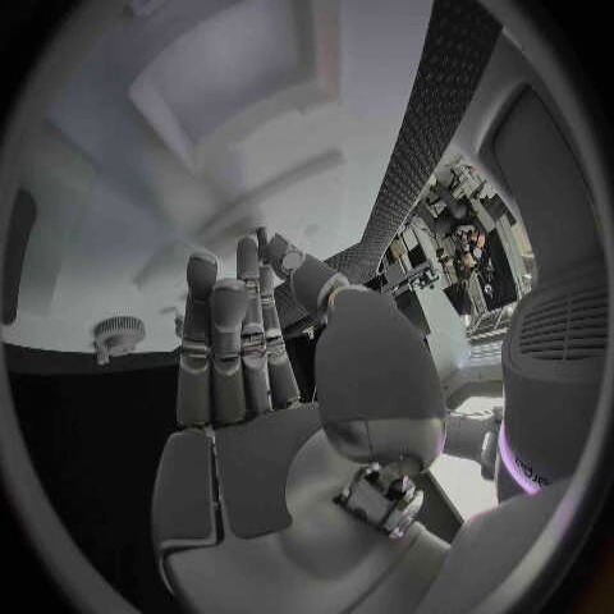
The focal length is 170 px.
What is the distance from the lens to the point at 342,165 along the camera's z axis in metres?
0.108

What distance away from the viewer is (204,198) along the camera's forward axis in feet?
0.276

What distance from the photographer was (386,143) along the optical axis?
101 millimetres

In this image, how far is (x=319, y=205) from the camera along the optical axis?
0.446 feet

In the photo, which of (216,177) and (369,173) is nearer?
(216,177)

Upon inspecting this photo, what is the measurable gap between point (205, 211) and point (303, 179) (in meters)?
0.067

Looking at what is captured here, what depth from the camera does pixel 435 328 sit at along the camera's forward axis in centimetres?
276.7

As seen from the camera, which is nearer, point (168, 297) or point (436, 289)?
point (168, 297)

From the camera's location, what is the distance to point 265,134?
69 millimetres

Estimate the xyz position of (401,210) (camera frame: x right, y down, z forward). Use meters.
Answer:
(0.153, -0.118, 0.224)

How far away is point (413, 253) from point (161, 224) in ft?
5.566

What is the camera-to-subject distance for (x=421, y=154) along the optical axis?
125 millimetres

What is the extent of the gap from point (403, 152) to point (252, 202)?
0.140 meters

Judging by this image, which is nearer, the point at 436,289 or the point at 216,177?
the point at 216,177

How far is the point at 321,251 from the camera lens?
0.740 ft

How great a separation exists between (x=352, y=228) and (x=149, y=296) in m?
0.235

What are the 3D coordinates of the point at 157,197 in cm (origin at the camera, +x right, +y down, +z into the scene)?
(-7.7, -4.6, 6.5)

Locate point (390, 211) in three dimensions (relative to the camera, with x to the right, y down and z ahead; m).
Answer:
(0.129, -0.109, 0.216)

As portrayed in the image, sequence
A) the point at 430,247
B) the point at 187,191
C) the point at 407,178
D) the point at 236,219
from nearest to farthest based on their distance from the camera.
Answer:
the point at 187,191 < the point at 236,219 < the point at 407,178 < the point at 430,247

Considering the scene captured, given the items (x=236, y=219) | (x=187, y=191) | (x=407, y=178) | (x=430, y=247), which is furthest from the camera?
(x=430, y=247)

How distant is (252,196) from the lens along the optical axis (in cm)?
10.0

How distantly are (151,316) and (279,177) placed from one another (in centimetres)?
18.2

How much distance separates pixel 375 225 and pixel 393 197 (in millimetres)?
55
